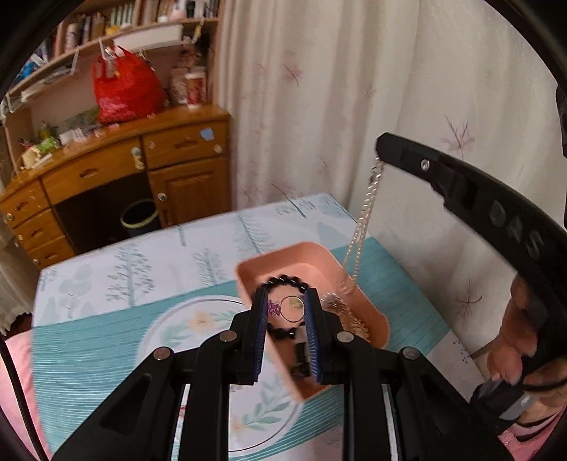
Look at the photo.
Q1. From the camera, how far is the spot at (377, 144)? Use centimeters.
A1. about 11.1cm

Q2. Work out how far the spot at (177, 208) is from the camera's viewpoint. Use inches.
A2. about 34.5in

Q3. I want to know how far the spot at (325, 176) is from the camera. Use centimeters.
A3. about 51.3cm

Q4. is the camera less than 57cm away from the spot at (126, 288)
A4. yes

